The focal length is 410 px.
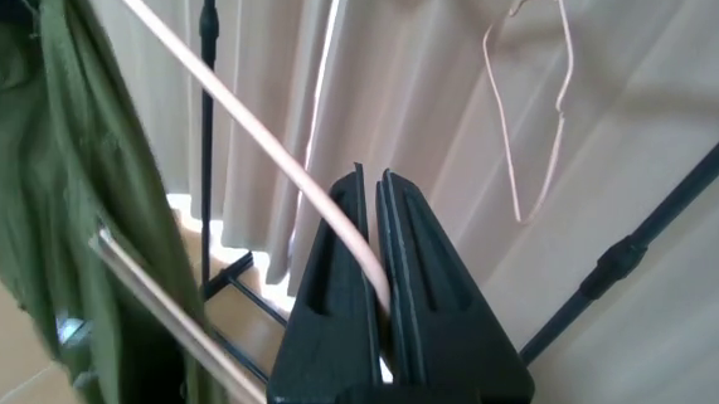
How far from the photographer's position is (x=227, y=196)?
1.137 metres

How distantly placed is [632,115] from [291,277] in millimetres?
930

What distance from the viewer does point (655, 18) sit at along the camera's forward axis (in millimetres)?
526

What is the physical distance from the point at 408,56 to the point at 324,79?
16.8cm

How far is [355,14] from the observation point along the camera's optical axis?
67.5 cm

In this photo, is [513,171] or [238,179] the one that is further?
[238,179]

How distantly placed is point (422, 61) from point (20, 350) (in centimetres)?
116.8

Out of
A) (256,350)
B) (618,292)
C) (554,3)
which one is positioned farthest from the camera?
(256,350)

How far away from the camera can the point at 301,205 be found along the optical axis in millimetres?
1038

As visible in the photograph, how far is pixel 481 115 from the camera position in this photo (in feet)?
2.308

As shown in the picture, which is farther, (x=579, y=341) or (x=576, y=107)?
(x=579, y=341)

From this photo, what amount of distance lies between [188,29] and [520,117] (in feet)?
2.272

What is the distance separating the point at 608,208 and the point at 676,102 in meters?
0.189

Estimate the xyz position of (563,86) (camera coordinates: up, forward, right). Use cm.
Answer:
(17.0, 62.0, 30.0)

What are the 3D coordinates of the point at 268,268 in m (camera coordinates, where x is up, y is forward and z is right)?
(-0.201, 1.242, -0.272)

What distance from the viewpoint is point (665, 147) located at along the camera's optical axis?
23.74 inches

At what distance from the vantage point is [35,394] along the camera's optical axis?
93.6 cm

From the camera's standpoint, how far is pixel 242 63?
2.694 feet

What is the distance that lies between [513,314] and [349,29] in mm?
684

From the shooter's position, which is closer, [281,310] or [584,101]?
[584,101]

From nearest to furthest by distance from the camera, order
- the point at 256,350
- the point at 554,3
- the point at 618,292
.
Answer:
1. the point at 554,3
2. the point at 618,292
3. the point at 256,350

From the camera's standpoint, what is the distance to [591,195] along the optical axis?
691mm

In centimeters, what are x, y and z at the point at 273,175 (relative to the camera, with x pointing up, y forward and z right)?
(6.6, 102.2, -21.1)
